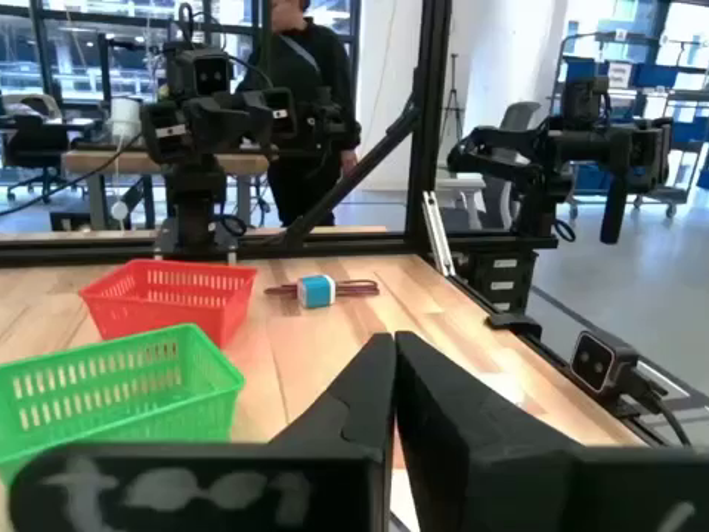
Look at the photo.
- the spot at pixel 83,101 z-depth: 3.379 m
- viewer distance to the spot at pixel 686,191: 4.631 m
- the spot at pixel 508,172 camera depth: 0.953 m
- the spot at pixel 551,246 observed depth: 0.884 m
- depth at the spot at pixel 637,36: 4.169 m
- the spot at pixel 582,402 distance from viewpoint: 0.425 m
